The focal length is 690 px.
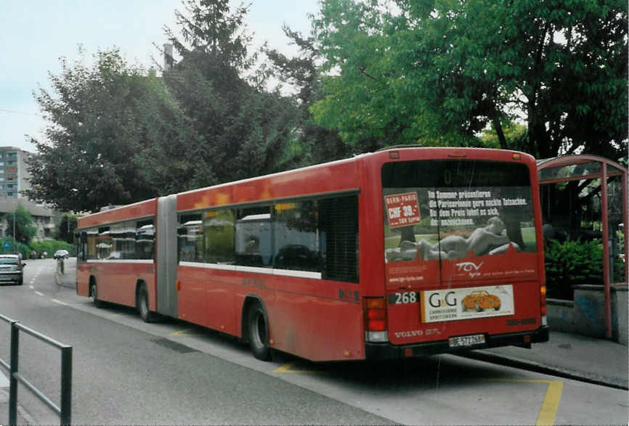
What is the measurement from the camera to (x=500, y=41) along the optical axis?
14039 mm

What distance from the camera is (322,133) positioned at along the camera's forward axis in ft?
119

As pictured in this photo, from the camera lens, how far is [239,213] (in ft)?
34.8

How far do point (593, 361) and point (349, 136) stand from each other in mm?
15016

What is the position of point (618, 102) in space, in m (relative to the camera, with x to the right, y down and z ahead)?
(6.46, -2.35, 14.66)

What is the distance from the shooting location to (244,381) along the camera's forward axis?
8320mm

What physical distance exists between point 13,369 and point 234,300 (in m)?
5.02

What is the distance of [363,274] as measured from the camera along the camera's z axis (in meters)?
7.27

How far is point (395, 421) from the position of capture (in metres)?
6.30

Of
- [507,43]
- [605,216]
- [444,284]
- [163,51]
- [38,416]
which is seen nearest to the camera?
[38,416]

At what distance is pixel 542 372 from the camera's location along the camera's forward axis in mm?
8656

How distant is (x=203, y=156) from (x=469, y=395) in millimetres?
17582

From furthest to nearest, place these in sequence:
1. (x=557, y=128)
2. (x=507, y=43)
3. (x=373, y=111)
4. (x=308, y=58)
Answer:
(x=308, y=58) > (x=373, y=111) > (x=557, y=128) > (x=507, y=43)

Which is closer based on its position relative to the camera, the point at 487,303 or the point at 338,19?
the point at 487,303

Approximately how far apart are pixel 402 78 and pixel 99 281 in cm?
1011

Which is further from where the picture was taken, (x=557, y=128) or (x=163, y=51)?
(x=163, y=51)

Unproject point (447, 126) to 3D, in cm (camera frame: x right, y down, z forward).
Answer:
(308, -200, 1593)

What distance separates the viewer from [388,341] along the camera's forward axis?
23.5 ft

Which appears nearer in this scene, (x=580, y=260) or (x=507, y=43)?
(x=580, y=260)

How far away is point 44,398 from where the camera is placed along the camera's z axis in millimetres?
5102

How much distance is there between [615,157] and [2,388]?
1468cm

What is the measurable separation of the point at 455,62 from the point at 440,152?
7208 millimetres

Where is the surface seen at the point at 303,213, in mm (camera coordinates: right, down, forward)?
(-140, 9, 8594)
